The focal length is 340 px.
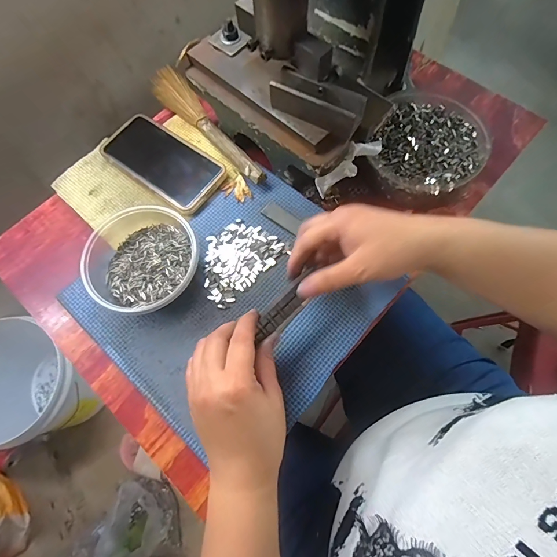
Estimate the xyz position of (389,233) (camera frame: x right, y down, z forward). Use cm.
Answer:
(8.8, -3.6, 27.3)

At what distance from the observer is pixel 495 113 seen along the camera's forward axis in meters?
0.45

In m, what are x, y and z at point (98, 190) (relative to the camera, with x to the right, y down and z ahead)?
(-0.224, -0.110, 0.429)

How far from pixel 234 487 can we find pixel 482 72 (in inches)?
69.34

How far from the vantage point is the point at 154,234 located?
0.38 m

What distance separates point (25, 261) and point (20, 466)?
711 mm

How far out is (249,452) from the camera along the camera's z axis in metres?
0.25

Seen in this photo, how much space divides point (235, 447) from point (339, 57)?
0.41 m

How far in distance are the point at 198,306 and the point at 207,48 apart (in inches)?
11.47

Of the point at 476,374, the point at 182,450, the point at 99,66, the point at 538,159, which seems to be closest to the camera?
the point at 182,450

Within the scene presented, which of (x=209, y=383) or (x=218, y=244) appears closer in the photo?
(x=209, y=383)

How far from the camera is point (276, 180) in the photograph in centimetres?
41.9

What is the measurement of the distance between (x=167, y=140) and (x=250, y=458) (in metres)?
0.38

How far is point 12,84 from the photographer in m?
0.48

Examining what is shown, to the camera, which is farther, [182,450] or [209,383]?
[182,450]

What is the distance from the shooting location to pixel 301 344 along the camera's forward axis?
0.35 meters

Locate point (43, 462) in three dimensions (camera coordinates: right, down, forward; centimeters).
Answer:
(-61.0, 47.8, 89.3)

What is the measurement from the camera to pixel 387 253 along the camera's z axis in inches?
10.84

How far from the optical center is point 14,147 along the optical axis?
0.55 m

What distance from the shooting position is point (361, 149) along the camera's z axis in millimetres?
367

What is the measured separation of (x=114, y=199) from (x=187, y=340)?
0.20 metres

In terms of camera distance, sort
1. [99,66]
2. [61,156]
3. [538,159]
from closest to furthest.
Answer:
1. [99,66]
2. [61,156]
3. [538,159]

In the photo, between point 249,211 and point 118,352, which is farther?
point 249,211
